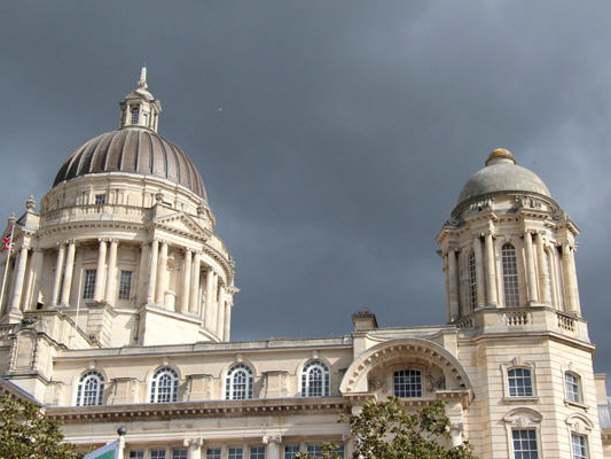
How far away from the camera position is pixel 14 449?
131ft

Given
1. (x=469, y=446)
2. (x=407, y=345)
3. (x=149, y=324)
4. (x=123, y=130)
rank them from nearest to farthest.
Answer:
(x=469, y=446)
(x=407, y=345)
(x=149, y=324)
(x=123, y=130)

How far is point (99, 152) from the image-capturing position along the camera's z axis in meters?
74.5

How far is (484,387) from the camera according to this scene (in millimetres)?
48112

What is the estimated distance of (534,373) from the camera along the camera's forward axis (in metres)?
48.0

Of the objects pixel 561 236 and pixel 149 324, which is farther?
pixel 149 324

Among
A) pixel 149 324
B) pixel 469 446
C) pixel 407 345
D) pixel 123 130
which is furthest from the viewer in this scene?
pixel 123 130

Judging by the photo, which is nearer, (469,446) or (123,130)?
(469,446)

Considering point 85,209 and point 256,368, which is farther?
point 85,209

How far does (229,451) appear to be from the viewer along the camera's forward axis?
1916 inches

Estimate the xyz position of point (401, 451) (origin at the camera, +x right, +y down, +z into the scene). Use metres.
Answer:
(3.87, 8.91, 38.83)

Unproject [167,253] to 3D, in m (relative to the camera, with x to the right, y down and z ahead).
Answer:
(-9.87, 1.69, 69.57)

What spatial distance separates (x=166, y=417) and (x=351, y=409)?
9419 millimetres

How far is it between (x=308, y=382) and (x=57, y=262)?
25920 millimetres

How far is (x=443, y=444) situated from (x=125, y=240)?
30.7m

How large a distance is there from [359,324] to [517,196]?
11.3 meters

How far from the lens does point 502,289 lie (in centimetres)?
5181

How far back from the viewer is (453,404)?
4723 centimetres

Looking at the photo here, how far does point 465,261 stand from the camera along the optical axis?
54080 mm

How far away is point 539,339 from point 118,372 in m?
22.1

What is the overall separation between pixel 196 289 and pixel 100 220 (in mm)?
8339

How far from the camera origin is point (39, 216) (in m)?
71.0

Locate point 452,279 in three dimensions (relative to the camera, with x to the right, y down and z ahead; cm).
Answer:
(821, 279, 5409)
